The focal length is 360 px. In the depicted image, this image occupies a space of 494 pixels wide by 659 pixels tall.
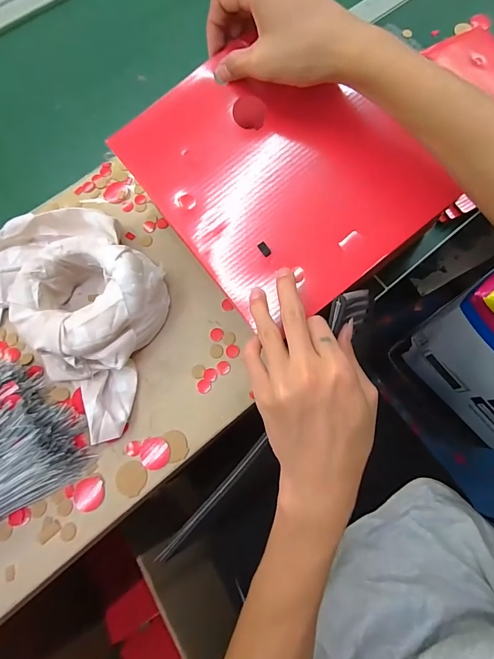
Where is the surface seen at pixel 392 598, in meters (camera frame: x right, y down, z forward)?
(0.154, 0.271, 0.390)

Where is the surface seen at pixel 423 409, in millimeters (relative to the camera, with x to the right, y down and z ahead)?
(506, 213, 998)

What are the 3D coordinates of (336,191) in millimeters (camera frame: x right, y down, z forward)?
(88, -137, 327)

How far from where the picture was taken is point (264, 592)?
0.28 meters

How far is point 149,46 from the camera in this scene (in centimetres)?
65.0

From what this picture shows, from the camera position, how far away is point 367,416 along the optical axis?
247mm

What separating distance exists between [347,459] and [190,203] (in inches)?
9.81

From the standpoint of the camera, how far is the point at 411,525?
0.42 metres

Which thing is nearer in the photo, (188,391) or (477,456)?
(188,391)

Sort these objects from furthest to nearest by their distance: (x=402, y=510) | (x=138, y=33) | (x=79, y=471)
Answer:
(x=138, y=33) > (x=402, y=510) > (x=79, y=471)

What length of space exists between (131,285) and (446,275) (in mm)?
934

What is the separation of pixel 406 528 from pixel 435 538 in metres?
0.03

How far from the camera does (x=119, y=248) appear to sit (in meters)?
0.36

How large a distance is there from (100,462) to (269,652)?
0.21m

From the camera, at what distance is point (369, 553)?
1.394ft

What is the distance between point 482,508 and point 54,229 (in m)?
1.15

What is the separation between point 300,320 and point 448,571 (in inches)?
13.22

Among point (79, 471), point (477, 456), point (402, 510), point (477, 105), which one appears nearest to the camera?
point (477, 105)

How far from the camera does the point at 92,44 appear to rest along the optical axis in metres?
0.61

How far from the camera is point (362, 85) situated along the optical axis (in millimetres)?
221

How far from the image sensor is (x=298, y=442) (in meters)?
0.24

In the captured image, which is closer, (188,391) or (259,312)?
(259,312)

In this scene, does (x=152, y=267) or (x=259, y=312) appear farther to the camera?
(x=152, y=267)
